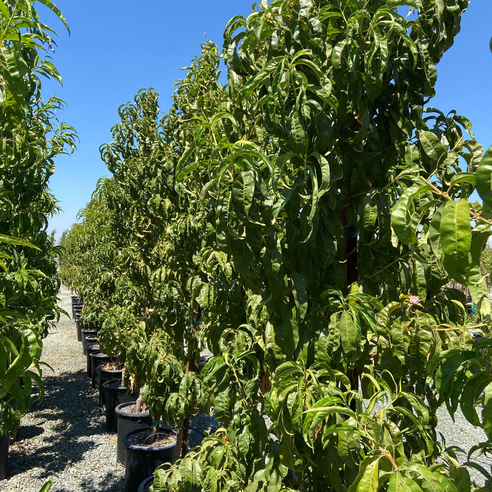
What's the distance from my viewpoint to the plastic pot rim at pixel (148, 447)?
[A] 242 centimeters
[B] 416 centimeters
[B] 416 centimeters

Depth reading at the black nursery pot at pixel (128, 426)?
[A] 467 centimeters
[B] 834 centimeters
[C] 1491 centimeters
[A] 467 centimeters

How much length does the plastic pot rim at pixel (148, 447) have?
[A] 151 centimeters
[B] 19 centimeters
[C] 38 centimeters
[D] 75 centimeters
[C] 38 centimeters

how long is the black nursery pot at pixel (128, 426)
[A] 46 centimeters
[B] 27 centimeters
[A] 46 centimeters

